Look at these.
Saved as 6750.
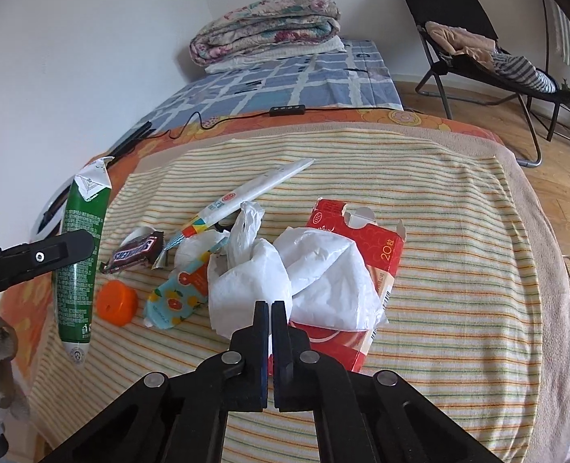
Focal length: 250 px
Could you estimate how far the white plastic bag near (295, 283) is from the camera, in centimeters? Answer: 13.5 cm, roughly.
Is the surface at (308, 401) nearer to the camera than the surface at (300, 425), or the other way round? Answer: the surface at (308, 401)
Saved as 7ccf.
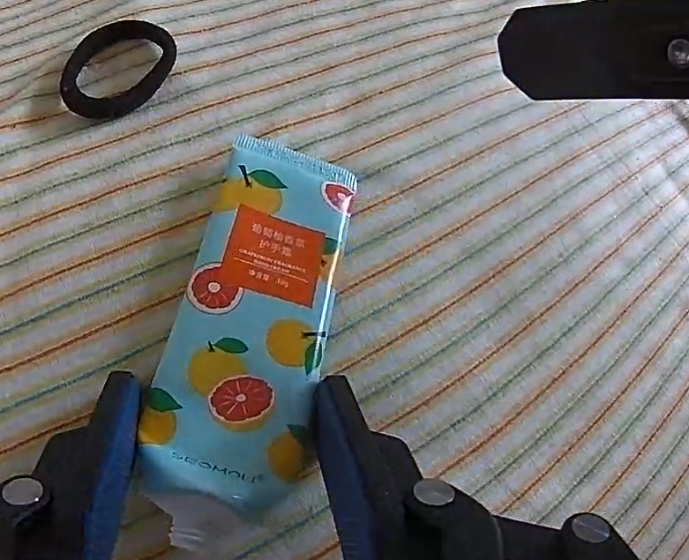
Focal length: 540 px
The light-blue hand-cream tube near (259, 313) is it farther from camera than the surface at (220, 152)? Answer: no
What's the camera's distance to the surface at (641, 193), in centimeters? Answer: Approximately 19.3 cm.
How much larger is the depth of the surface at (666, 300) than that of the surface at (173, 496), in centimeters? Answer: It's 6.7 cm deeper.
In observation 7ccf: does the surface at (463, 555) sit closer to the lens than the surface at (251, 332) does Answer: yes
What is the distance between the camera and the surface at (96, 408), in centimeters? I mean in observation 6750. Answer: Roughly 14.3 cm.
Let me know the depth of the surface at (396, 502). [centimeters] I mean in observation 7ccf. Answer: Roughly 8.4 cm from the viewpoint.
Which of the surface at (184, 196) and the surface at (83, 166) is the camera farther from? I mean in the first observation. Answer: That's the surface at (83, 166).
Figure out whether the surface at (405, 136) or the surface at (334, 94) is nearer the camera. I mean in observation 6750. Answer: The surface at (405, 136).
